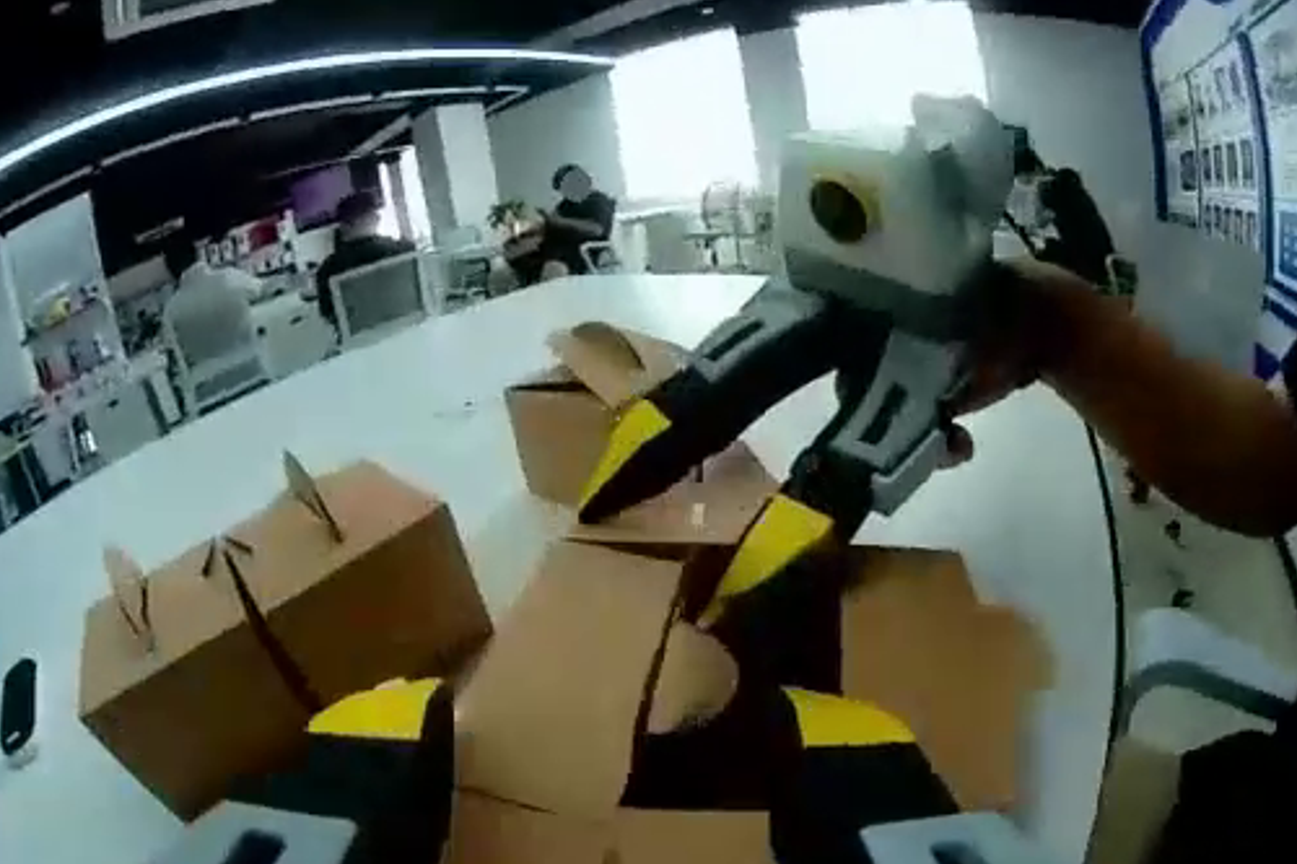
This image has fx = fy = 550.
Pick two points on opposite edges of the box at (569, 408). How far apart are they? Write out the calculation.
Physical span ~ 12.1 cm
Endpoints: (523, 471), (627, 332)
Span in pixels = sqrt((627 - 523)**2 + (471 - 332)**2) = 174 px
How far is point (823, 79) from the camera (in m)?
3.418
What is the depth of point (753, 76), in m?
3.746
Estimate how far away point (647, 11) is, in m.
3.322
